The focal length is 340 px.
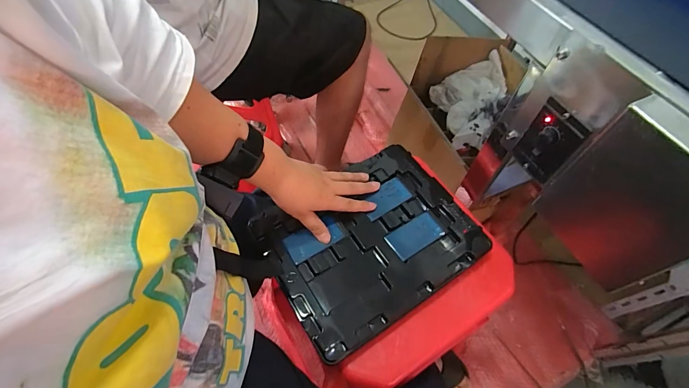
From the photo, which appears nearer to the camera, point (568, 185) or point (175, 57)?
point (175, 57)

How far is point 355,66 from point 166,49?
0.623 metres

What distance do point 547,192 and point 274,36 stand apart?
0.586 m

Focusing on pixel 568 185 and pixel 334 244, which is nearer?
pixel 334 244

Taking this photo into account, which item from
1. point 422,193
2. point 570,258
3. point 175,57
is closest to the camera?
point 175,57

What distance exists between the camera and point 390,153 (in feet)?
1.795

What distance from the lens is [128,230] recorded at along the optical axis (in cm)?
16.6

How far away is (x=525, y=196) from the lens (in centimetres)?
96.3

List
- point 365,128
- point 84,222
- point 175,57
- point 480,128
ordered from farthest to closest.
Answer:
point 365,128
point 480,128
point 175,57
point 84,222

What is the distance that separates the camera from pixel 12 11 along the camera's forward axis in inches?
4.77

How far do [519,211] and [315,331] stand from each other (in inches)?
30.65

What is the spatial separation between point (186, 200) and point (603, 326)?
41.46 inches

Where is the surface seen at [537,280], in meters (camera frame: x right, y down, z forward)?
(0.537, 0.241, 0.937)

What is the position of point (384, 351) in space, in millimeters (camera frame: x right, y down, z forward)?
(50, 198, 423)

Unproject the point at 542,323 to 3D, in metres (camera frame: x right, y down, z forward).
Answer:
(0.512, 0.335, 0.874)

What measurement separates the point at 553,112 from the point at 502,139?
0.302ft

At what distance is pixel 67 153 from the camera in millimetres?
142

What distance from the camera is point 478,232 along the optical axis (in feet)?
1.572

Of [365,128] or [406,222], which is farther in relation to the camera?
[365,128]

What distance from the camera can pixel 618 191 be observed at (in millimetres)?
559

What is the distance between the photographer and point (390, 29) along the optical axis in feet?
5.161

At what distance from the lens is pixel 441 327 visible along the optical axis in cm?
44.4

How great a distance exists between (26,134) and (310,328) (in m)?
0.347
